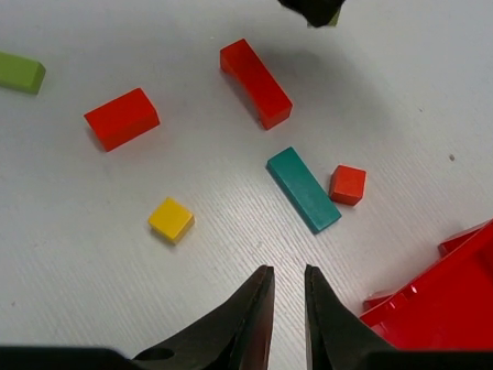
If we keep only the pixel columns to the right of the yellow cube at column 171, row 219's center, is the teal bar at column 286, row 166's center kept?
yes

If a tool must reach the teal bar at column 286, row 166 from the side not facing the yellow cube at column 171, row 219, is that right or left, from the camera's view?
right

